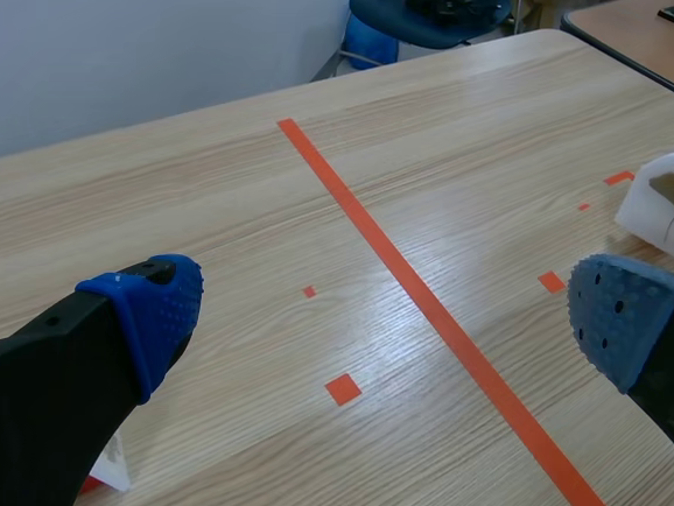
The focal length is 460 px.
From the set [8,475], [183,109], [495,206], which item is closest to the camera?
[8,475]

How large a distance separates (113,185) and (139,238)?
0.081 meters

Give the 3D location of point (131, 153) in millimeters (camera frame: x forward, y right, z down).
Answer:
(494, -219, -106)

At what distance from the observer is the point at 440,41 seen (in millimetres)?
1387

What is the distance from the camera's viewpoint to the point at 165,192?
1.504 ft

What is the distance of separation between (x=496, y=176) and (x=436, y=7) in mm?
1158

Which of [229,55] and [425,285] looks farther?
[229,55]

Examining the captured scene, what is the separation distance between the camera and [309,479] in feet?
0.967

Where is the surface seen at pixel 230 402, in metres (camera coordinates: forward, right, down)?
(0.326, -0.075, 0.106)

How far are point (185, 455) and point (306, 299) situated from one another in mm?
146

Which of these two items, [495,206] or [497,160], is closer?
[495,206]

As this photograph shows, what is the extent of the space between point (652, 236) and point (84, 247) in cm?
51.6

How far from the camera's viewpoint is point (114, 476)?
0.276 meters

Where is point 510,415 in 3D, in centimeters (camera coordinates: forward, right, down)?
(32.7, 12.6, 11.8)

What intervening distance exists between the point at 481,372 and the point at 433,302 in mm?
70

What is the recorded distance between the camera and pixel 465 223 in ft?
1.481

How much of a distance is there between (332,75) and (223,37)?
2.686 feet

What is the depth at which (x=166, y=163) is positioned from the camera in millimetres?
486

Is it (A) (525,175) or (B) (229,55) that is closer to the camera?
(A) (525,175)

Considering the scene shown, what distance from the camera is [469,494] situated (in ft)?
0.958

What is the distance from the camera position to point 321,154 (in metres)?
0.510

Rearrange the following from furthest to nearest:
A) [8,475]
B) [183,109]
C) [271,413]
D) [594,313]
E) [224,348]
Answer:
[183,109]
[224,348]
[271,413]
[594,313]
[8,475]

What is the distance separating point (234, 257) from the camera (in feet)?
1.345
